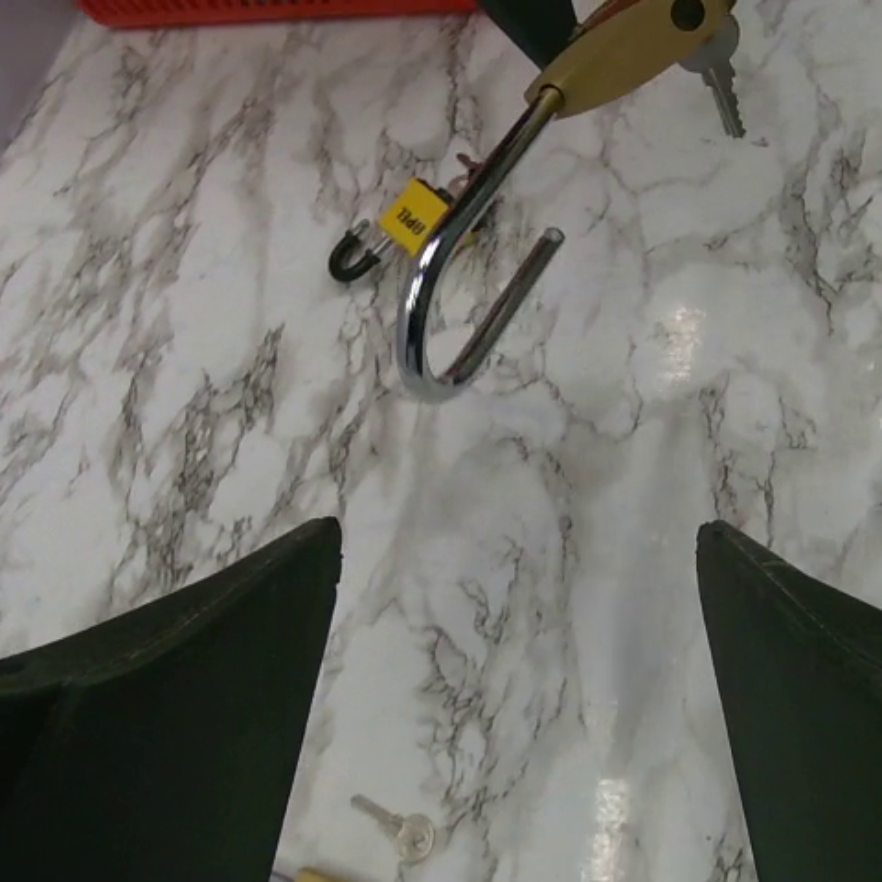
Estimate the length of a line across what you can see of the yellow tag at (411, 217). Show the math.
True span ≈ 3.4 cm
Opposite edges: (394, 239), (433, 192)
Apparent span = √((433 - 394)² + (239 - 192)²) = 61 px
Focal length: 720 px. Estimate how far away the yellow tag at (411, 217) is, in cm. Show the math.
Depth = focal length · true span / apparent span = 720 · 3.4 / 61 = 40.1 cm
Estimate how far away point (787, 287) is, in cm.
36.7
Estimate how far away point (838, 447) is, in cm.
33.3
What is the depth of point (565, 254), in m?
0.408
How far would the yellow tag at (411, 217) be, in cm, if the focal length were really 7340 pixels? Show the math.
Depth = focal length · true span / apparent span = 7340 · 3.4 / 61 = 409.1 cm
